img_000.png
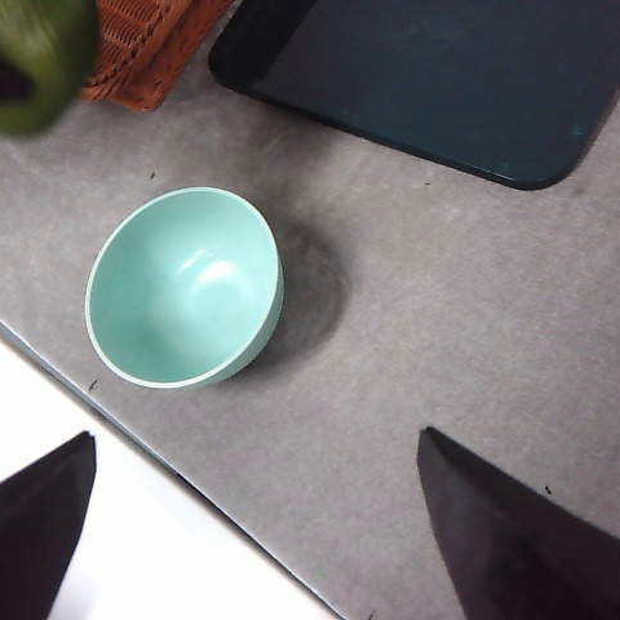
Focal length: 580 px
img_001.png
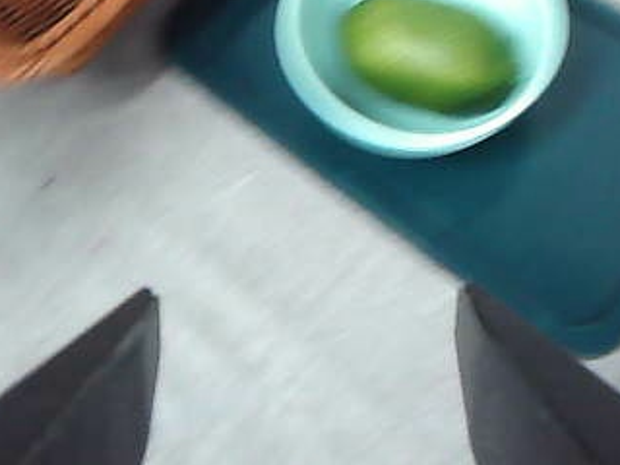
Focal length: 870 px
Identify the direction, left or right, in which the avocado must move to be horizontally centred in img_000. right
